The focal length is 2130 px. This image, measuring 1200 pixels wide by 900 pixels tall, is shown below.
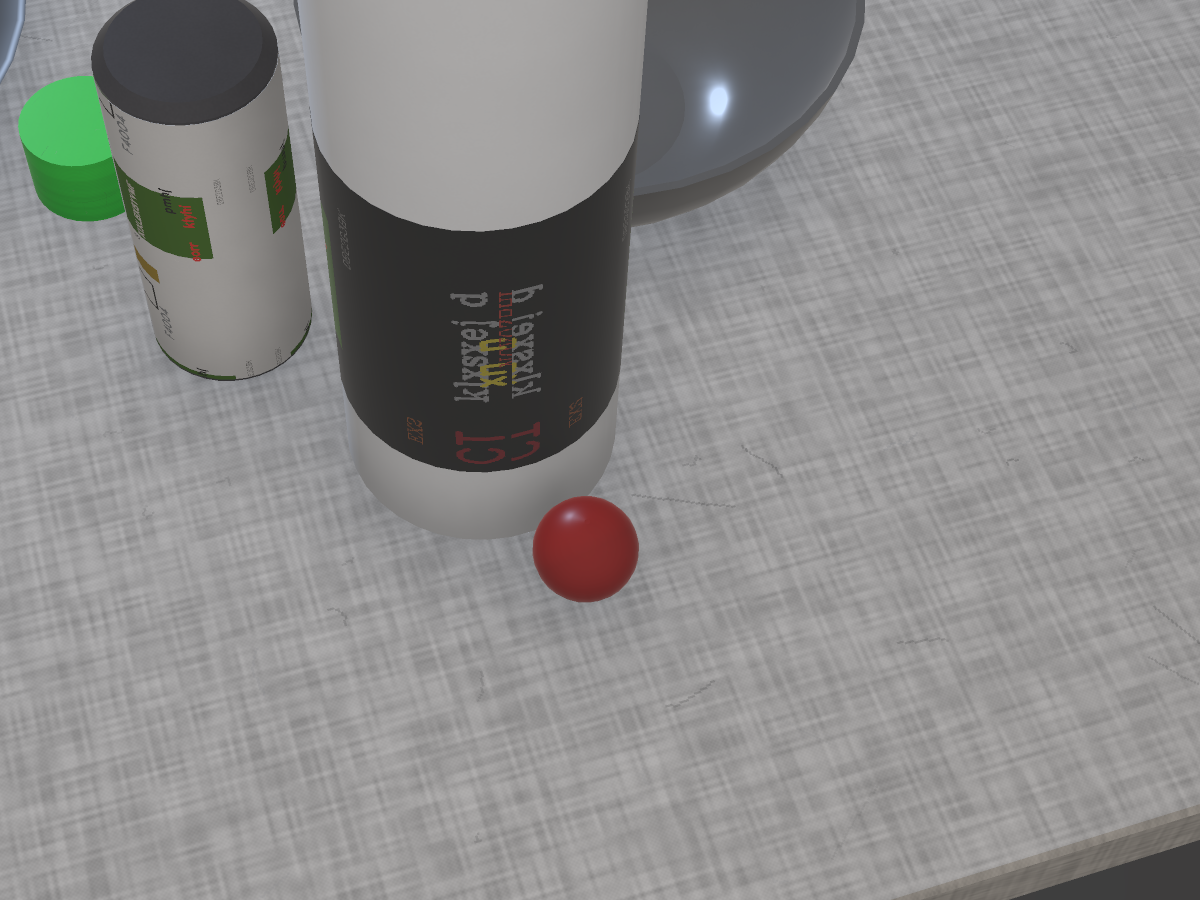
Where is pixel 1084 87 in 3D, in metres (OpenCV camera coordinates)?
(0.180, -0.135, 0.792)

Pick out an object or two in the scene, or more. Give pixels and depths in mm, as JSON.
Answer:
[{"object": "ball", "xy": [585, 549], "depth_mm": 640}]

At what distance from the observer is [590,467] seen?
0.67 m

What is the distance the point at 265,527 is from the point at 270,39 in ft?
0.51

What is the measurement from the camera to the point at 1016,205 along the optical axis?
2.492ft

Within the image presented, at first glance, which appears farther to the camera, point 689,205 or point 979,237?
point 979,237

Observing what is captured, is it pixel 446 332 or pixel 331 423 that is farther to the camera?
pixel 331 423

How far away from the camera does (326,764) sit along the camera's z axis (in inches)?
24.89

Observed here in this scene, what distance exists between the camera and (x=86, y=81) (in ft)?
2.42

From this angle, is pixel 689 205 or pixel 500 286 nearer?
pixel 500 286

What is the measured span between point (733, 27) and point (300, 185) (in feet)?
0.55

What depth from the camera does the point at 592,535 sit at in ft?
2.10

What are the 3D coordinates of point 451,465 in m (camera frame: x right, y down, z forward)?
(-0.045, 0.005, 0.641)

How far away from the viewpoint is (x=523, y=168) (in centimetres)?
52.9

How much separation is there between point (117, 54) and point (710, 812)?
27.8 centimetres

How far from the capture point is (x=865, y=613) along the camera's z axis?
0.67 m

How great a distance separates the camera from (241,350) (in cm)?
68.8

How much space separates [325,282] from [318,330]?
0.067 ft
